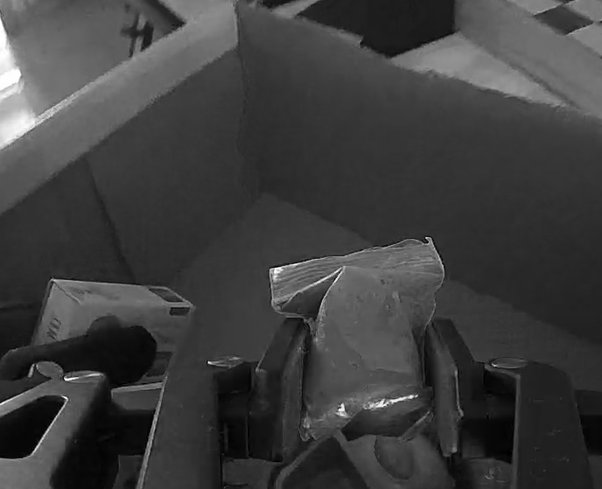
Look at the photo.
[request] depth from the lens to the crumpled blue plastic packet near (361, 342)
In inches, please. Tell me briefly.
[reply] Around 5.1 inches.
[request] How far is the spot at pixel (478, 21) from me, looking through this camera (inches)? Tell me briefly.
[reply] It's 17.0 inches away.
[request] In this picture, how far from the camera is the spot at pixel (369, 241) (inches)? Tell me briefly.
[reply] I'd estimate 13.0 inches.
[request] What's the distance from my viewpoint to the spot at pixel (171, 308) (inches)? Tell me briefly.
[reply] I'd say 8.2 inches.
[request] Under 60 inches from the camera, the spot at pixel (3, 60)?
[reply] No.
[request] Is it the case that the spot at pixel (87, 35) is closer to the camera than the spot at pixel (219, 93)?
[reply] No.
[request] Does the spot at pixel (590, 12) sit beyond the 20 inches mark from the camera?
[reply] No.
